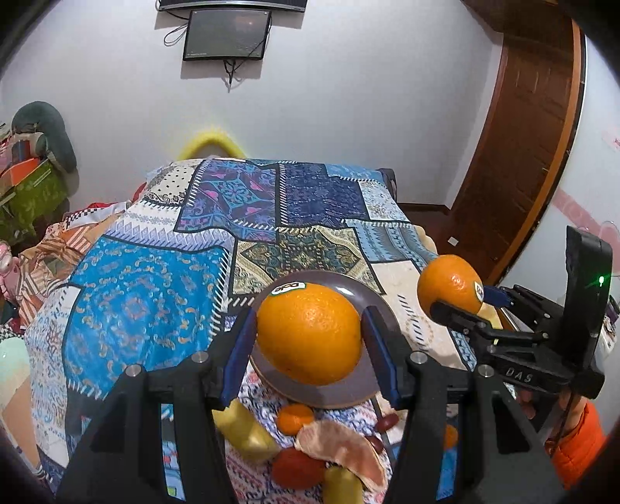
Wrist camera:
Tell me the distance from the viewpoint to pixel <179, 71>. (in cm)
78.6cm
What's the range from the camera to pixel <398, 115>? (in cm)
133.5cm
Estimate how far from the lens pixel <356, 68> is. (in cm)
105.2cm
